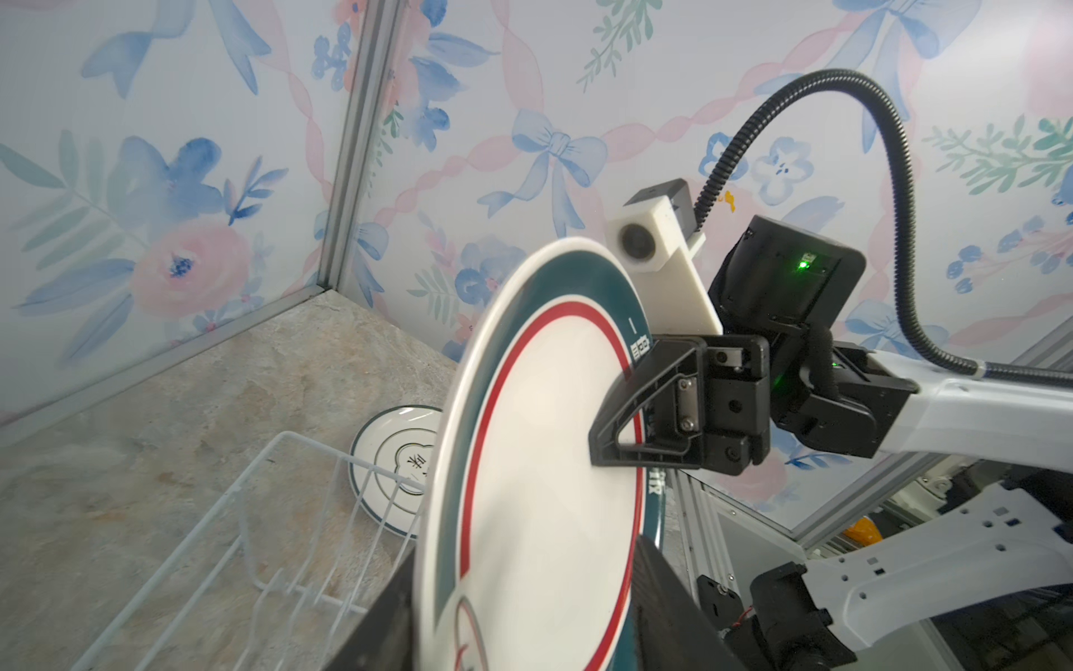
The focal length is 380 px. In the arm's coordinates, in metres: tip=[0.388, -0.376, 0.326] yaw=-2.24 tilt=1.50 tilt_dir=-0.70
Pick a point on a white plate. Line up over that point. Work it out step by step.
White plate: pixel (534, 520)
Going straight down, the gripper lands at: (504, 590)
Offset right in the image ≈ 0.010 m
Offset up in the image ≈ 0.023 m
Image right, in the arm's axes = (cos(yaw), sin(yaw)) = (cos(-2.24), sin(-2.24)) = (-0.620, -0.784)
Image up, in the arm's axes = (-sin(yaw), cos(yaw)) = (0.784, -0.620)
Move = offset right × image right + offset up × image up = 0.010 × (-0.620, -0.784) + 0.023 × (0.784, -0.620) = (0.012, -0.022) m
Goal = tip + move = (0.388, -0.376) + (0.012, -0.022) = (0.400, -0.398) m
Length of the move = √(0.012² + (-0.022)²) = 0.025 m
Already lined up (within 0.02 m)? 0.025 ≥ 0.02, so no
